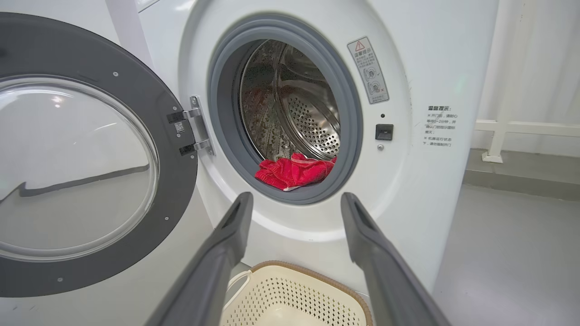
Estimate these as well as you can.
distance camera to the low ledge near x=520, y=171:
813 mm
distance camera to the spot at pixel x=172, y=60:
453 mm
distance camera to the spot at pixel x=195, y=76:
462 mm
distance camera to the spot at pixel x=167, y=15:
407 mm
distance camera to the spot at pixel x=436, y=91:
236 mm
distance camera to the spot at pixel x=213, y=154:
544 mm
